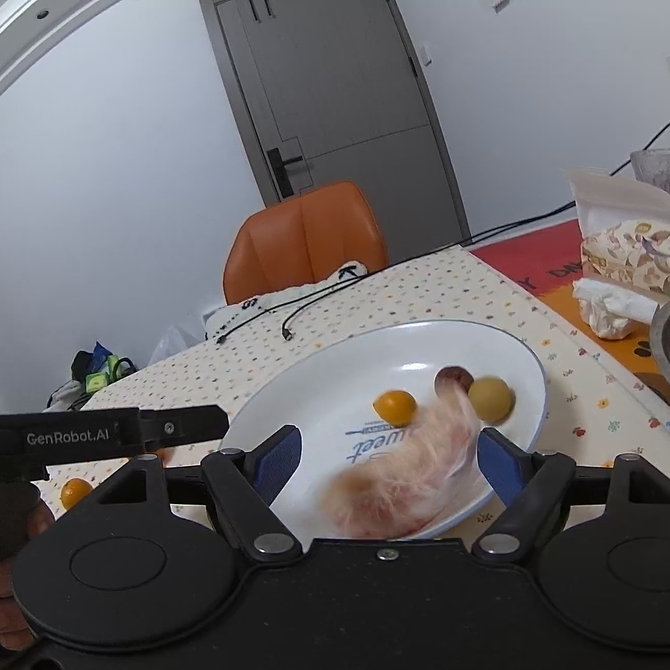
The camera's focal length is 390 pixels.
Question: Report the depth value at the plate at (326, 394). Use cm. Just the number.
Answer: 29.6

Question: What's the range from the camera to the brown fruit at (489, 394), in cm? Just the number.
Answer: 21.5

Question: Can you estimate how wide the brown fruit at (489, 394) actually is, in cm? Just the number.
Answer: 2.4

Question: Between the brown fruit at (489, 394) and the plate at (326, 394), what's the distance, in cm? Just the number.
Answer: 13.5

